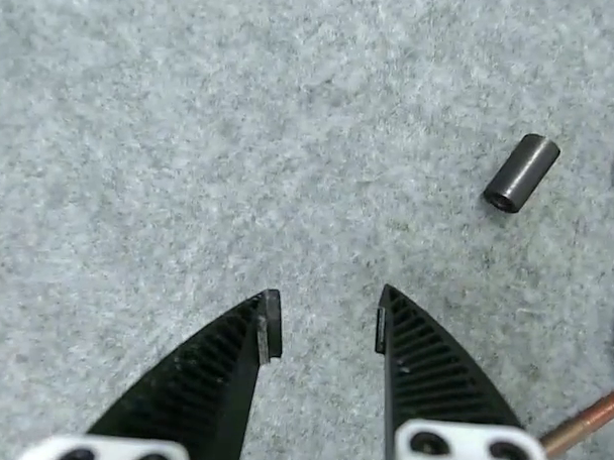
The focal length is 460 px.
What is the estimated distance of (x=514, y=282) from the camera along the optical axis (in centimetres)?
20.5

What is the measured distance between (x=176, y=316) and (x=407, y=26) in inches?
6.00

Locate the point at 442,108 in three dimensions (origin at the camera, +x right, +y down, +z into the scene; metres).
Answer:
(0.058, -0.052, 0.196)

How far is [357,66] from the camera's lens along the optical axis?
0.189m

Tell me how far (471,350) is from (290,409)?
0.083 metres

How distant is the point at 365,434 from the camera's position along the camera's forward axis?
19.8 cm

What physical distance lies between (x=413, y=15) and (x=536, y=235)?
0.109 m

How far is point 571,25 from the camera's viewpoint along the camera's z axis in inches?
8.09

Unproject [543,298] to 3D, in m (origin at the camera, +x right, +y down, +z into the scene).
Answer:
(0.106, 0.031, 0.209)

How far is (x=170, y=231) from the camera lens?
0.181 m

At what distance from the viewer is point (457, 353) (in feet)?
0.333

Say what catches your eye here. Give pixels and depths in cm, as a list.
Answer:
- lone black sleeve [520,171]: 18.9 cm

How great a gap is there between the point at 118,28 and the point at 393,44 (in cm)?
10.9

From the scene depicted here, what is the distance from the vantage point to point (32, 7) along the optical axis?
17.0cm

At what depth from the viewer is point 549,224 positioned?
0.682 feet
